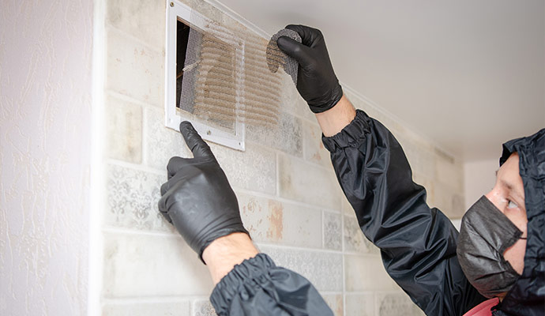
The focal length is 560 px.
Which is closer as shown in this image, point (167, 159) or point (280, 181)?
point (167, 159)

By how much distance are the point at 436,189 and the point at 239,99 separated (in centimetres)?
152

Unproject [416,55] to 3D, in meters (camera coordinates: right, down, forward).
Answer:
(0.40, -0.28, 1.56)

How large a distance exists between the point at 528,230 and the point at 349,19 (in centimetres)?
64

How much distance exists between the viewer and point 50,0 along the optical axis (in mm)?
1102

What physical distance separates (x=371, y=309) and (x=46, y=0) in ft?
4.49

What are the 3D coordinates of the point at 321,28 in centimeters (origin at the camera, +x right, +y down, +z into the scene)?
(12, -32, 139)

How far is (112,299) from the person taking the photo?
3.10 feet

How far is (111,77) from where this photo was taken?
39.4 inches

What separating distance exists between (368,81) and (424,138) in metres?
0.76

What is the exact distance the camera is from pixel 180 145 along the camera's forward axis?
114 centimetres

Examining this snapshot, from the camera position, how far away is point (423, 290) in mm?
1399

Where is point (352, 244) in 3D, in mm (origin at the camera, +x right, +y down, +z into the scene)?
(259, 279, 1818)

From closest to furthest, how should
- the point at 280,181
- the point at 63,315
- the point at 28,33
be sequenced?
the point at 63,315 → the point at 28,33 → the point at 280,181

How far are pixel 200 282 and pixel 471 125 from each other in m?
1.48

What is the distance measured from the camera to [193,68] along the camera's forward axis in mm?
1153

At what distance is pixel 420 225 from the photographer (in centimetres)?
138

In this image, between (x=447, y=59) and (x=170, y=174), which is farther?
(x=447, y=59)

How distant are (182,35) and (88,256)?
50 centimetres

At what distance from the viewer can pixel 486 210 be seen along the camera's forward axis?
1.09 meters

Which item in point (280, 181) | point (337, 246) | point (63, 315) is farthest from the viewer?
point (337, 246)

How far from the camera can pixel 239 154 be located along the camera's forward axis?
1.30 meters
